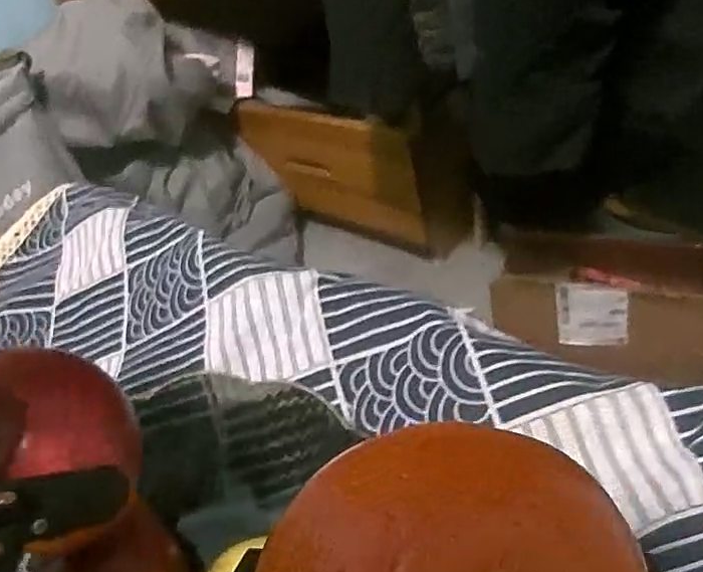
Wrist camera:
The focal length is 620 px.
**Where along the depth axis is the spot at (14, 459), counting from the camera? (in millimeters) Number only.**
168

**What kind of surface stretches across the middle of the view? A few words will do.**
navy and white patterned cloth

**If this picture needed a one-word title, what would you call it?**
Patterns

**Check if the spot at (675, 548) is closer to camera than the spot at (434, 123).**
Yes.

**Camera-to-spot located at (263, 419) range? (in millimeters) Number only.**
323

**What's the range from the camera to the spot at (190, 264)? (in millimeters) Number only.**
407

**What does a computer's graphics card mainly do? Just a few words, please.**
renders images for display

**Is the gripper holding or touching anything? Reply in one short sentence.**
It's hard to tell, but a dark, see-through object sits between the red and orange rounded shapes.

